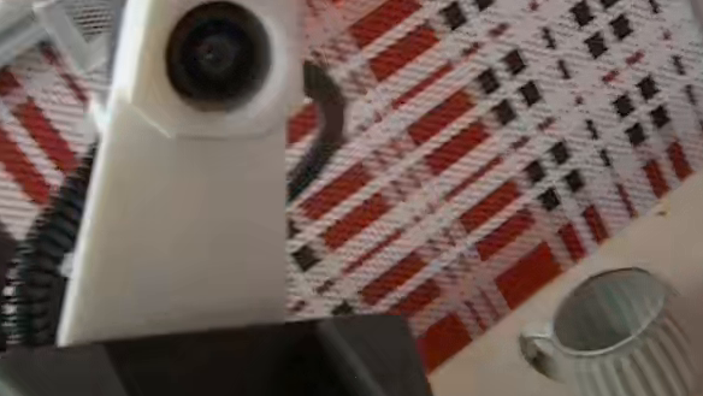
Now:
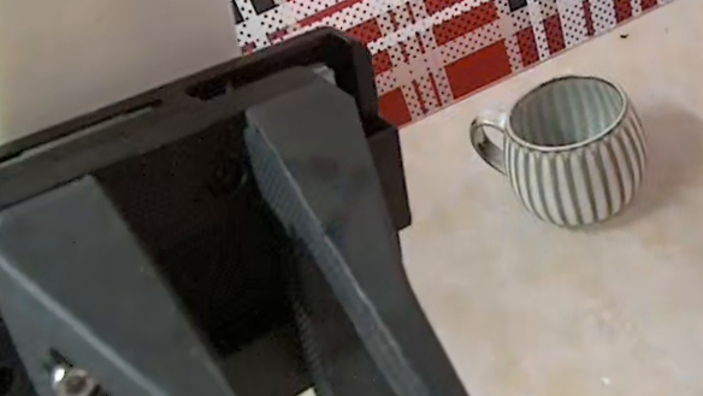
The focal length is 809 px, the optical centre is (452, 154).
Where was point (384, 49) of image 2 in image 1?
[431, 278]
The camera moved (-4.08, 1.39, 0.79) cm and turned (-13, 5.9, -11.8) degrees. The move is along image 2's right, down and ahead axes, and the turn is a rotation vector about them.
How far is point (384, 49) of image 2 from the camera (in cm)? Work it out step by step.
In image 1: (431, 278)
Lens distortion: small, but non-square pixels can throw off triangulation
Depth ≈ 78.0 cm
